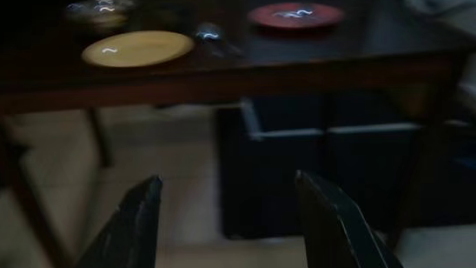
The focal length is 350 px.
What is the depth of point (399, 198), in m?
0.905
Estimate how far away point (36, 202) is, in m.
0.844
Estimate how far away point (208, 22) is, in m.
0.867
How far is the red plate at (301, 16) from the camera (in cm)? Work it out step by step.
Physical size ≈ 22.0 cm
Opposite edges: (248, 16), (343, 16)
Size in pixels = 343 - 248 = 95 px
Distance from the camera = focal length * physical size / size in pixels = 350 * 22.0 / 95 = 81.1 cm
